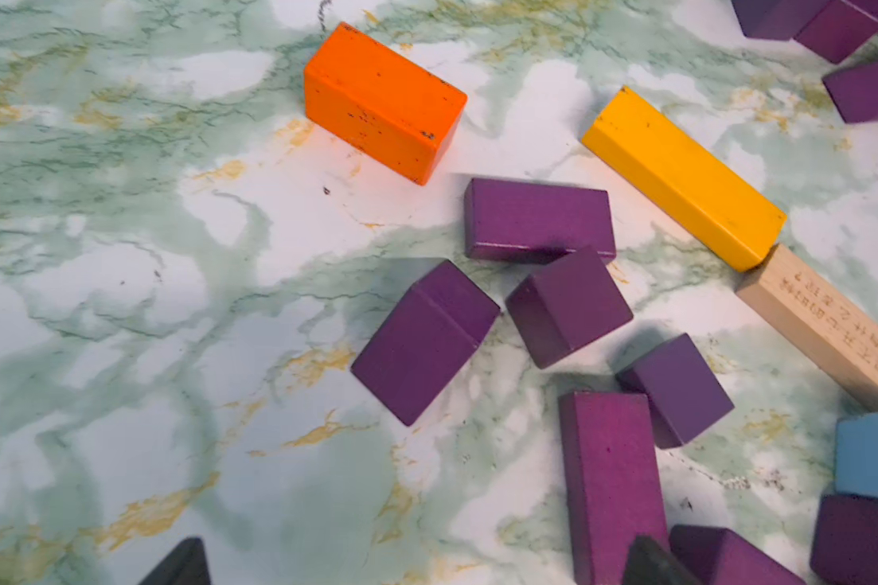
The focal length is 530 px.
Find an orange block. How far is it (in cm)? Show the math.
Pixel: (378, 100)
Edges: (309, 60), (447, 143)
Apparent size = √((447 − 309)² + (143 − 60)²) = 161 px
Physical size ≈ 6.1 cm
Distance = focal length × physical size ÷ apparent size = 530 × 6.1 ÷ 161 = 20.1 cm
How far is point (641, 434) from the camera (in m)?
0.19
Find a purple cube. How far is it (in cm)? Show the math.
Pixel: (569, 306)
Edges: (519, 331), (613, 279)
Apparent size = √((613 − 519)² + (331 − 279)²) = 107 px
Physical size ≈ 3.8 cm
Distance = focal length × physical size ÷ apparent size = 530 × 3.8 ÷ 107 = 18.8 cm
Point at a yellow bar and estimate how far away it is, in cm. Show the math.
Pixel: (644, 146)
Edges: (602, 112), (769, 249)
Apparent size = √((769 − 602)² + (249 − 112)²) = 216 px
Physical size ≈ 9.0 cm
Distance = focal length × physical size ÷ apparent size = 530 × 9.0 ÷ 216 = 22.1 cm
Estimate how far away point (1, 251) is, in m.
0.19
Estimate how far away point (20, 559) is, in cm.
16.0
